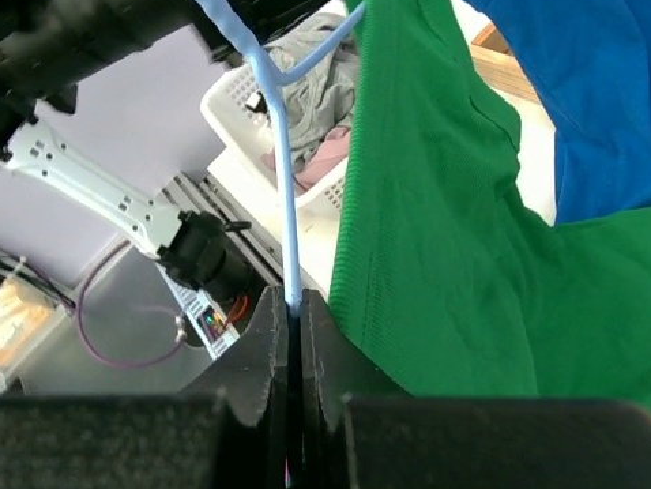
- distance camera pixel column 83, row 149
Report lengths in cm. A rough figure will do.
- That's 83 centimeters.
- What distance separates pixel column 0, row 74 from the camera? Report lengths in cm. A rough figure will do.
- Around 27 centimeters.
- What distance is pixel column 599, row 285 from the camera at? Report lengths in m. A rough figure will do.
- It's roughly 0.51 meters from the lens.
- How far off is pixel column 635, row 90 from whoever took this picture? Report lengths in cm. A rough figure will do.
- 51 centimeters, roughly.
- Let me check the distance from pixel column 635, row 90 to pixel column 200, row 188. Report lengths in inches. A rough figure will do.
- It's about 26 inches.
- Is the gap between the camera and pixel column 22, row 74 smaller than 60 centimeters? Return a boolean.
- True
